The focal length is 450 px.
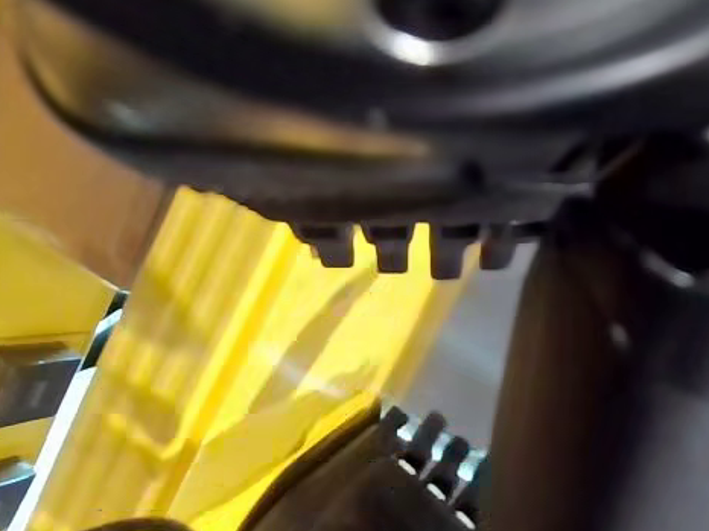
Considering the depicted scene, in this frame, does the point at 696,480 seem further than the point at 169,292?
No

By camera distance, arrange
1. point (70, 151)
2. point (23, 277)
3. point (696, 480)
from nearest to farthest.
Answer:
point (696, 480)
point (70, 151)
point (23, 277)

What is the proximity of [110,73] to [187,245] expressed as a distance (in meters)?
0.146

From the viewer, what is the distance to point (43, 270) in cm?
73.8

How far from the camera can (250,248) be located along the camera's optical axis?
0.614ft

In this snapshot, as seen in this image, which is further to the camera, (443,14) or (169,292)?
(169,292)

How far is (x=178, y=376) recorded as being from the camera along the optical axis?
0.185 m

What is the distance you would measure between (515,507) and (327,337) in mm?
213

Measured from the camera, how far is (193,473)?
18.9 cm

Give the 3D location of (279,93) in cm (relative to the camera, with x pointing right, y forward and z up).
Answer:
(-0.7, 5.0, 1.7)

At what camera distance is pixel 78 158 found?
1.489ft

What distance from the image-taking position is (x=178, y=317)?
0.193 m

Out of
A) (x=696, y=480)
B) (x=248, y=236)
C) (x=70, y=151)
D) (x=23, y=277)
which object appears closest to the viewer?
(x=696, y=480)

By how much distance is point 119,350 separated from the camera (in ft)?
0.638

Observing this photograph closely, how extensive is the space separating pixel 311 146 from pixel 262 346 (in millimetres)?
158

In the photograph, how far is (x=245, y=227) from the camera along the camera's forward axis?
7.36 inches

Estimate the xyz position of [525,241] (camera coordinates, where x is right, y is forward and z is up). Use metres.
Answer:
(0.035, 0.092, 0.005)

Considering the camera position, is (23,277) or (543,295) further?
(23,277)

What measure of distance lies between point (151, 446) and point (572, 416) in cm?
18.4

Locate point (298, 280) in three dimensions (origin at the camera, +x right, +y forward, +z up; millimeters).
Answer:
(-25, 211, -8)

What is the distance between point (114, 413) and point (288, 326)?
0.077 meters

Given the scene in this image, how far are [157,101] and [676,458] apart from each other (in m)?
0.066

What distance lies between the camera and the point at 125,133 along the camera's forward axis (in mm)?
57
